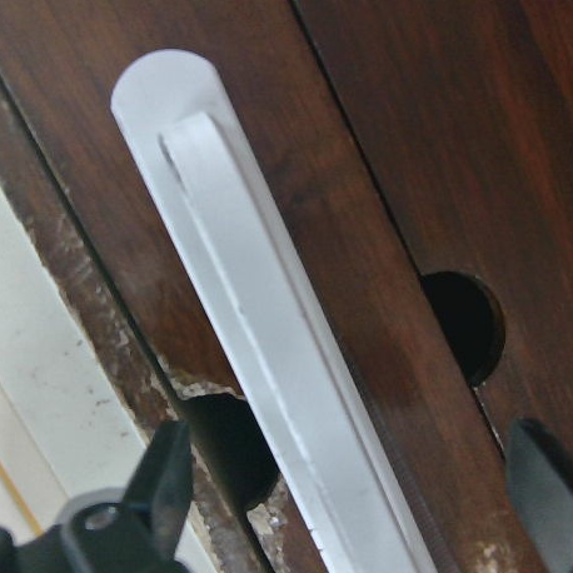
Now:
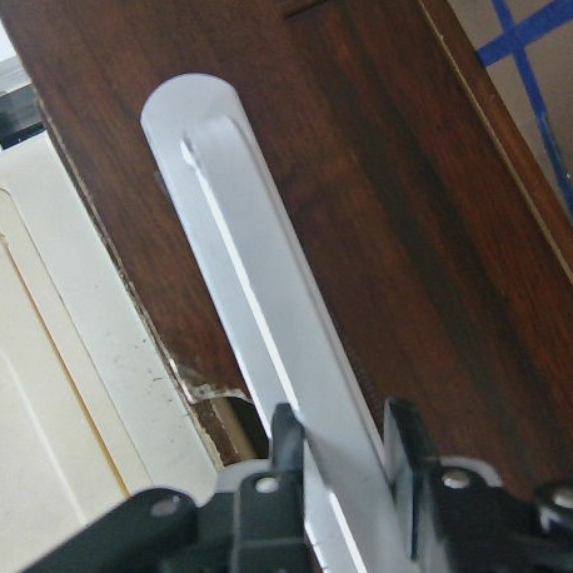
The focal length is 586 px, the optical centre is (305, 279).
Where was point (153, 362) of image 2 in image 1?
[96, 376]
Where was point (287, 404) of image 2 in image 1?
moved
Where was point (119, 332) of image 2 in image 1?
[38, 329]
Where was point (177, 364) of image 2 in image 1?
moved
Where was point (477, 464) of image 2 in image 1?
on the gripper
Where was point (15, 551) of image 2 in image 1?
out of view
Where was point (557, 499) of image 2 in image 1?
on the gripper
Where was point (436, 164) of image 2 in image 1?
[553, 60]
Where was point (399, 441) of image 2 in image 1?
on the gripper
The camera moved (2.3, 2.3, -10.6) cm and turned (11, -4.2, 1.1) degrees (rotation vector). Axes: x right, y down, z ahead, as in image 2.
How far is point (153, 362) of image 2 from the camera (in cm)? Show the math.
Same point in image 1: (96, 376)
Lens distortion: small
Corrected for the turn = (96, 376) rotated by (-11, 4.2, -1.1) degrees = (137, 497)
Parallax in y = 497 − 362 = 135 px
Pixels from centre = 497 − 279 = 218 px
Depth = (focal length × move down − pixels from centre × move ahead) / parallax = (586 × 2.3 − 218 × (-10.6)) / 135 = (1347.8 − (-2310.8)) / 135 = 3658.6 / 135 = 27.1 cm
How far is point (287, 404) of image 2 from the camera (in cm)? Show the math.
Same point in image 1: it moved, so can't triangulate
Estimated depth ≈ 14.7 cm
